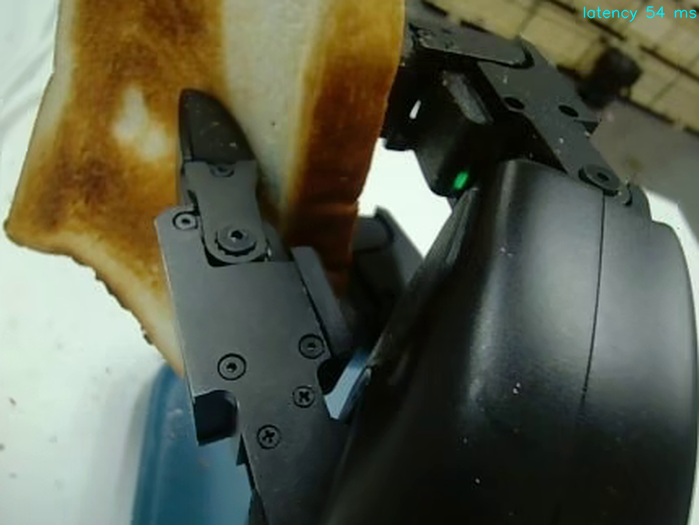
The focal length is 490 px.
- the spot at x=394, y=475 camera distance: 5.3 centimetres.
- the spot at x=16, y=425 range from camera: 18.4 centimetres.
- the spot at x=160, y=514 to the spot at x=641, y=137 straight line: 319.6 centimetres.
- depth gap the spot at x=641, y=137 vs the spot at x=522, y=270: 269.6 centimetres.
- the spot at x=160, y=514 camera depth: 18.3 centimetres.
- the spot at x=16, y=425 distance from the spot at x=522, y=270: 20.2 centimetres.
